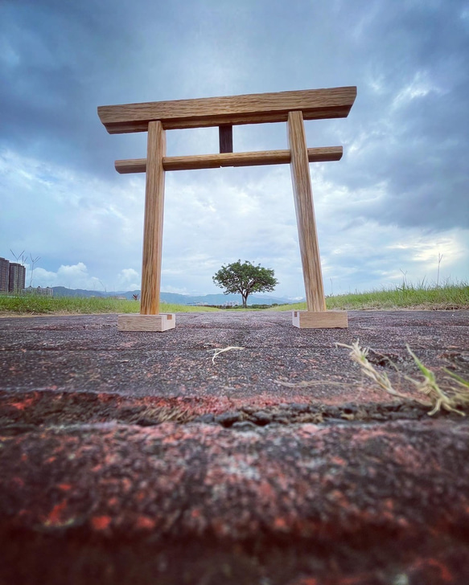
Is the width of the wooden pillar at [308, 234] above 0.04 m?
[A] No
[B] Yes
A

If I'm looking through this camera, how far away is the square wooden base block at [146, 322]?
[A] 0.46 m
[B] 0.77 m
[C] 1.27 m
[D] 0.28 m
D

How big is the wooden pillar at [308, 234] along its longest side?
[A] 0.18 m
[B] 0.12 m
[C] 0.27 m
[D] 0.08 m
A

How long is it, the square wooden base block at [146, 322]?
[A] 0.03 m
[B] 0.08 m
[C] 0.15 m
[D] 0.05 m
D

